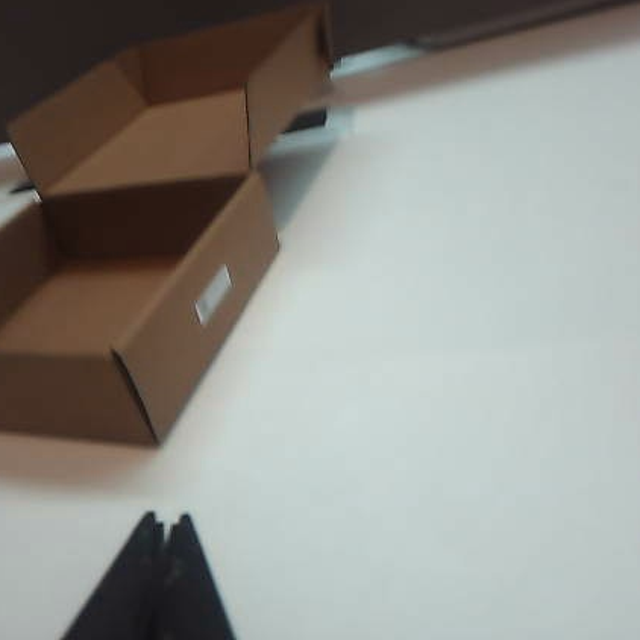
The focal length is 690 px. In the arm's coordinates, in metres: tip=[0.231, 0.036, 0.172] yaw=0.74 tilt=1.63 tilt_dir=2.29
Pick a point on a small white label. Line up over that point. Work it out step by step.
Small white label: at (216, 290)
Where the gripper would land: below the picture
Gap right in the picture ≈ -0.041 m
Gap up in the picture ≈ 0.285 m
Picture right, in the arm's axes = (cos(yaw), sin(yaw)) = (cos(0.74), sin(0.74)) = (0.738, 0.674)
Picture up, in the arm's axes = (-sin(yaw), cos(yaw)) = (-0.674, 0.738)
Move = gap right × picture right + gap up × picture up = -0.041 × (0.738, 0.674) + 0.285 × (-0.674, 0.738) = (-0.222, 0.183) m
New position = tip + move = (0.231, 0.036) + (-0.222, 0.183) = (0.009, 0.219) m
Length of the move = √((-0.222)² + 0.183²) = 0.288 m
Lined up before moving (within 0.02 m)? 0.288 ≥ 0.02, so no
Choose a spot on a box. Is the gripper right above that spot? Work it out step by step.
Box: at (81, 322)
Where the gripper would land: below the picture
Gap right in the picture ≈ -0.151 m
Gap up in the picture ≈ 0.342 m
Picture right, in the arm's axes = (cos(yaw), sin(yaw)) = (cos(0.74), sin(0.74)) = (0.738, 0.674)
Picture up, in the arm's axes = (-sin(yaw), cos(yaw)) = (-0.674, 0.738)
Move = gap right × picture right + gap up × picture up = -0.151 × (0.738, 0.674) + 0.342 × (-0.674, 0.738) = (-0.342, 0.151) m
New position = tip + move = (0.231, 0.036) + (-0.342, 0.151) = (-0.111, 0.187) m
Length of the move = √((-0.342)² + 0.151²) = 0.374 m
Lined up (within 0.02 m)? 0.374 ≥ 0.02, so no
